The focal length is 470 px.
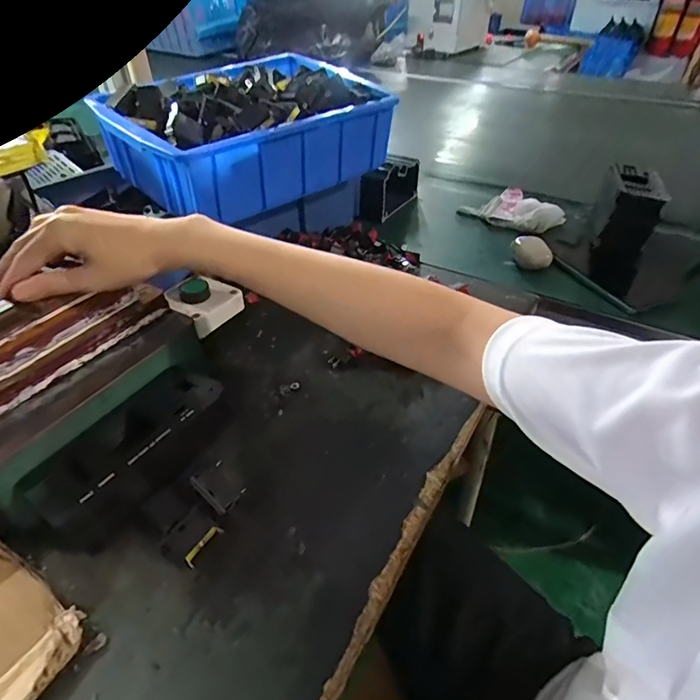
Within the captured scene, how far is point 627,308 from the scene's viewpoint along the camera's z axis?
51.8 centimetres

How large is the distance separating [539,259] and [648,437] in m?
0.41

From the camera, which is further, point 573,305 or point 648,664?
point 573,305

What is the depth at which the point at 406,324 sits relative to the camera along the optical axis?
0.32 meters

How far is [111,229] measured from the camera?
13.00 inches

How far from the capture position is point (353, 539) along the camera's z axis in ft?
1.08

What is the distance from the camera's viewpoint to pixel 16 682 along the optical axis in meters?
0.26

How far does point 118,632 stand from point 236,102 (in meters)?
0.46

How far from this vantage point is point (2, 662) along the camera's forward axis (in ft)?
0.89

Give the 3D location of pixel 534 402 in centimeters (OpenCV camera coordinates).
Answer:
(10.6, 3.0, 27.0)

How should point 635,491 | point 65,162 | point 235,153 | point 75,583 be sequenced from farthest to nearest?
1. point 65,162
2. point 235,153
3. point 75,583
4. point 635,491

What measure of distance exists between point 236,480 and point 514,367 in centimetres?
21.9

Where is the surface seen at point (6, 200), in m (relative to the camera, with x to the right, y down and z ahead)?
(-0.429, -0.188, 0.590)

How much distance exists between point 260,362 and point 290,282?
152 millimetres

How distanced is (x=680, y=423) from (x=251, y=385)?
33.8 centimetres

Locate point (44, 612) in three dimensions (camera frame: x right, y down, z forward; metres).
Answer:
(-0.189, 0.163, 0.292)

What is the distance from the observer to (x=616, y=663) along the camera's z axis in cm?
31.8

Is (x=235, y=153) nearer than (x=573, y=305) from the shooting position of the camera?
Yes

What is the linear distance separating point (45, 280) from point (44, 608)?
0.22 m

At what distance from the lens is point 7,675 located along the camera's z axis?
0.27 meters

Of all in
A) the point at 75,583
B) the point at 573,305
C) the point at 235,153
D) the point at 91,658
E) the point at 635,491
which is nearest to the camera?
the point at 635,491

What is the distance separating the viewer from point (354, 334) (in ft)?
1.14

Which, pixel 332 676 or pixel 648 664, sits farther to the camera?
pixel 648 664
